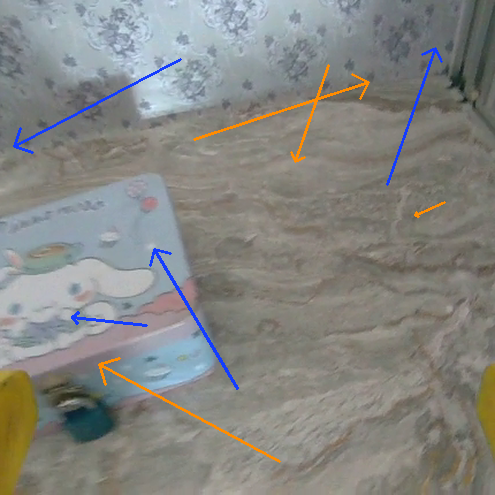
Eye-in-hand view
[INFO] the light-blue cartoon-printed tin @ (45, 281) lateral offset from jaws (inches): 4.9 left
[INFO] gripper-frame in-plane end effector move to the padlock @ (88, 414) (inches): 3.8 left; 5.6 down
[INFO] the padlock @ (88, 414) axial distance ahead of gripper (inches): 4.6
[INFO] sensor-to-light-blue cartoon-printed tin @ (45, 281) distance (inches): 10.5
